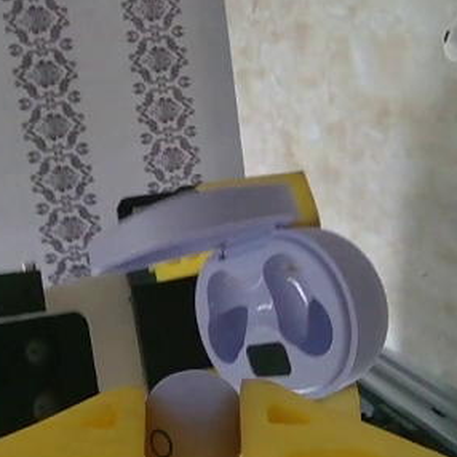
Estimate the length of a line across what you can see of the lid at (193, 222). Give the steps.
True size ≈ 4.9 cm
Edges: (90, 250), (292, 196)
Apparent size = √((292 - 90)² + (250 - 196)²) = 209 px
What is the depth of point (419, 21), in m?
0.41
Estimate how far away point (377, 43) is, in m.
0.46
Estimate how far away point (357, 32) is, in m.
0.48
